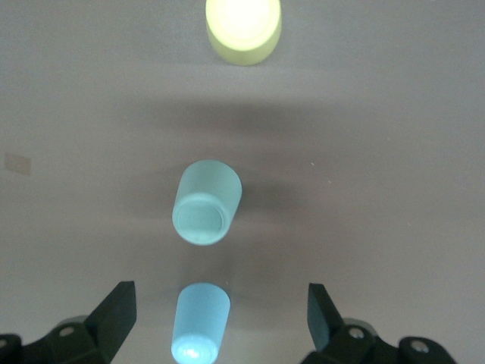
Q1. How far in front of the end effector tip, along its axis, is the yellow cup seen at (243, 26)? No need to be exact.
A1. 3 inches.

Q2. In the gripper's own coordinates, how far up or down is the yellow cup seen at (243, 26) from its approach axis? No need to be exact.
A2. 7 inches up.

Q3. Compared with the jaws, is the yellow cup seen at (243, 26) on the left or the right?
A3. Right.

